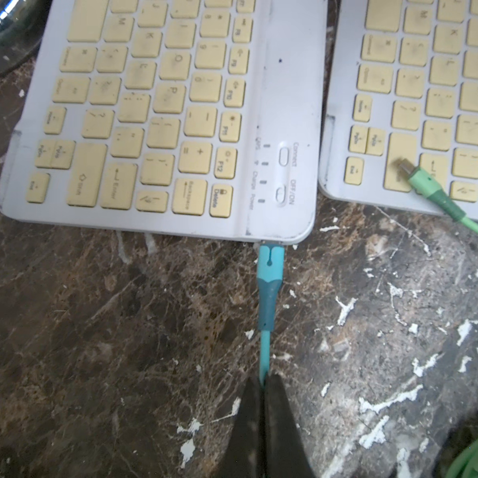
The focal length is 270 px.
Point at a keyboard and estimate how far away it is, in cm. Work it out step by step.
Location: (166, 136)
Opposite edges: (25, 103), (320, 123)
Apparent size = √((320 − 25)² + (123 − 103)²) = 296 px
True size ≈ 14.7 cm
Depth = focal length × true size / apparent size = 270 × 14.7 / 296 = 13.4 cm
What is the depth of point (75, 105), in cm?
13.3
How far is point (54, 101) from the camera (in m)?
0.13
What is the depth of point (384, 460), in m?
0.14
